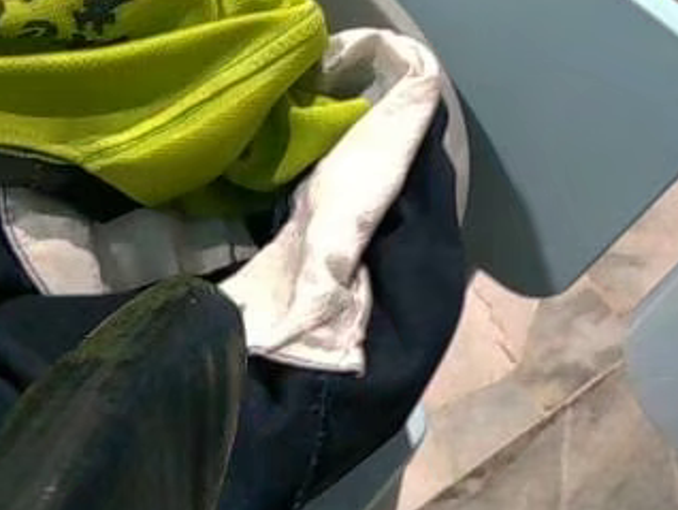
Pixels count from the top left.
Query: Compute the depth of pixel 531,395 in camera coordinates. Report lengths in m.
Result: In this image, the depth of pixel 531,395 is roughly 0.997m.
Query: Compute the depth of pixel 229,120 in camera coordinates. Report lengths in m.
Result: In this image, the depth of pixel 229,120 is roughly 0.344m.
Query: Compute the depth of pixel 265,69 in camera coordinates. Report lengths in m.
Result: In this image, the depth of pixel 265,69 is roughly 0.346m.
